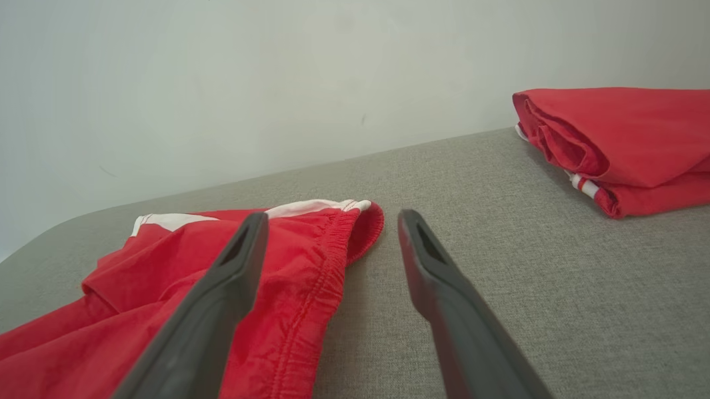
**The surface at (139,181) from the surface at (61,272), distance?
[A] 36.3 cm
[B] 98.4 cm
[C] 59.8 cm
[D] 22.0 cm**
A

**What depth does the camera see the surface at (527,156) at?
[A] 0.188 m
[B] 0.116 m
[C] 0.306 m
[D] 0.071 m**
C

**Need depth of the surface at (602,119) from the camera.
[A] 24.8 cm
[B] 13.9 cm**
A

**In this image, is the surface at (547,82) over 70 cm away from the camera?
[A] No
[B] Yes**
A

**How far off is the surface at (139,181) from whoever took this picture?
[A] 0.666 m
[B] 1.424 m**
A

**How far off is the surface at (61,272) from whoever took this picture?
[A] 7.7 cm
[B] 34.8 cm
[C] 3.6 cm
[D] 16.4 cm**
B

